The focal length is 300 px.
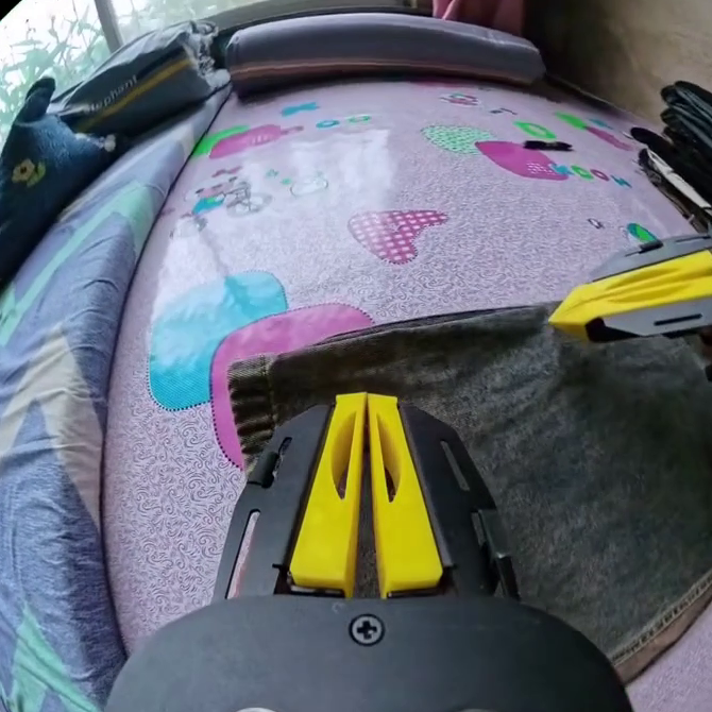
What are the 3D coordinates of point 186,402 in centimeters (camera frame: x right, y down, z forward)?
(-14.9, 3.6, 23.9)

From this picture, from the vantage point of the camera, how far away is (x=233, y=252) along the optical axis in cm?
32.7

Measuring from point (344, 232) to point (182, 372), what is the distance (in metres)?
0.22

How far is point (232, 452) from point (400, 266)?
227 millimetres

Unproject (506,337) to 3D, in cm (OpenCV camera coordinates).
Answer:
(12.1, -1.8, 22.4)

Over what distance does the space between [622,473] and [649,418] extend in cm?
6.5

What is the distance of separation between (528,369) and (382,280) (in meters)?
0.15

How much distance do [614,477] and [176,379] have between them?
0.38 meters

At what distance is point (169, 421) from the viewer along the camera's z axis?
23.1 centimetres

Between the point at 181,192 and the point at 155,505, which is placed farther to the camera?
the point at 181,192

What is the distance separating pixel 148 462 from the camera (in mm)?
215

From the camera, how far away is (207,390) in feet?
0.79

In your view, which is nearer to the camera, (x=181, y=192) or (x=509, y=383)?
(x=509, y=383)

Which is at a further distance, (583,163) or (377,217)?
(583,163)

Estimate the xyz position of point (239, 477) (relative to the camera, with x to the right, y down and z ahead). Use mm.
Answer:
(-89, 88, 203)

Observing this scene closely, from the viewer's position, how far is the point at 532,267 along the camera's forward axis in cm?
28.6

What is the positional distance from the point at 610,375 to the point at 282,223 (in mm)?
380

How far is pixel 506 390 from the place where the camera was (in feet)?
0.69

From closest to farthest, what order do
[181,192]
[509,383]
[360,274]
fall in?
1. [509,383]
2. [360,274]
3. [181,192]

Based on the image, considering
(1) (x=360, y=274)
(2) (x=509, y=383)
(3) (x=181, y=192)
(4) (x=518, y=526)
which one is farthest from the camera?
(3) (x=181, y=192)

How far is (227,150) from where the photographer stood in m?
0.51

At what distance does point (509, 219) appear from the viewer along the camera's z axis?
32.7 centimetres

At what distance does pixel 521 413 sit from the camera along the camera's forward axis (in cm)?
20.1
